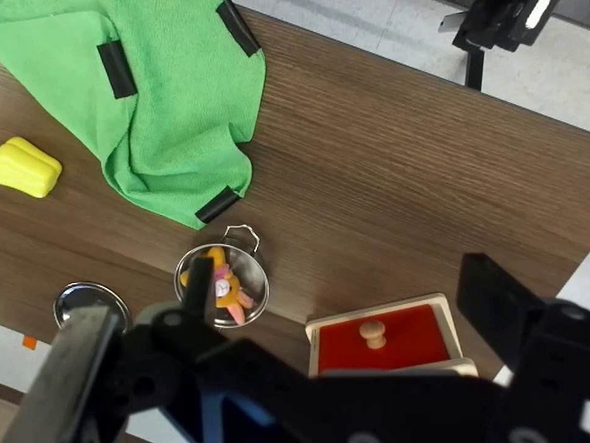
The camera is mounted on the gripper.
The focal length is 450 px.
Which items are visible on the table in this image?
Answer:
Cloth, metal pot, plush toy, lid, yellow object, red-topped box
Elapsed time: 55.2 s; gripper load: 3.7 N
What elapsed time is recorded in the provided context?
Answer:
The recorded elapsed time is 55.2 s.
Between the orange toy at (233, 295) and the knob at (372, 332), what's the distance? Report lengths in millimetres. No need to be exact. Number only.
Answer:
152
Distance of the yellow pepper at (24, 168) relative to the lid at (84, 295)? Report lengths in millimetres. No need to be exact. Number only.
Answer:
166
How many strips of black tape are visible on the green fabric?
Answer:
There are three strips of black tape on the green fabric.
Quick one: depth of the yellow pepper at (24, 168)? Report lengths in millimetres. No need to be exact. Number only.
Answer:
443
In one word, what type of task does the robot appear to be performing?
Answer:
Manipulation
